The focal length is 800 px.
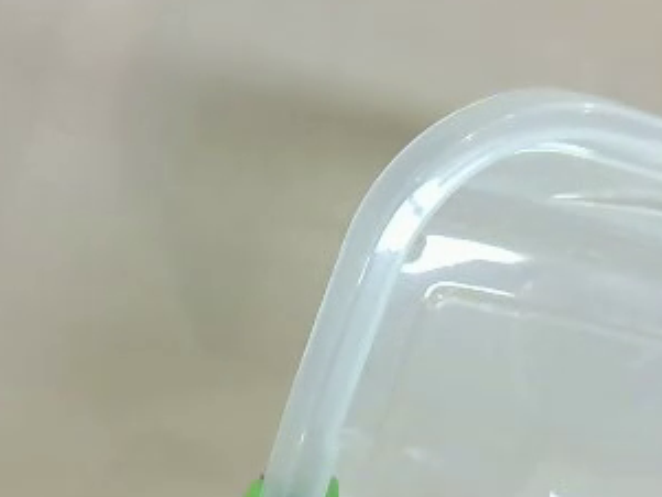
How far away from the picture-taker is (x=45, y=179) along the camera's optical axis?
0.30 meters

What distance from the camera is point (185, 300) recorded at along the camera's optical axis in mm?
315

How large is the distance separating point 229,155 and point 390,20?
3.37 inches

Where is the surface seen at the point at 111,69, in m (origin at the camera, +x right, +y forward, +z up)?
(-0.084, 0.298, 0.071)

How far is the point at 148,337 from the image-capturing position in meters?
0.31

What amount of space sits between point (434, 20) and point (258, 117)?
0.08 meters

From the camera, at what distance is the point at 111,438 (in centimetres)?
31.5

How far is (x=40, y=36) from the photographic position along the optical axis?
290mm

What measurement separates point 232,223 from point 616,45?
0.622ft

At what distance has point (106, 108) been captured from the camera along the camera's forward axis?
299mm

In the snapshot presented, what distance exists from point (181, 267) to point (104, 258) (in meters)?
0.03

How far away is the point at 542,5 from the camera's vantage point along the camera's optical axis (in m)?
0.33

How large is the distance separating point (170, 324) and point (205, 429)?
48 millimetres

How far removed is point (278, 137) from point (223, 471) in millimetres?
141

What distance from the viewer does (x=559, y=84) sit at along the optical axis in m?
0.34

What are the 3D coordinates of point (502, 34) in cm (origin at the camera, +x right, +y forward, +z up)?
(7.4, 32.7, 9.1)

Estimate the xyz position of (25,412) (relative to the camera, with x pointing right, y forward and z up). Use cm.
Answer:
(-12.5, 30.7, -6.7)

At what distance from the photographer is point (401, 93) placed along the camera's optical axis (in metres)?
0.32

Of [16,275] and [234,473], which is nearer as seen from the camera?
[16,275]

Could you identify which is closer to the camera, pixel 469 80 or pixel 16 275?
pixel 16 275
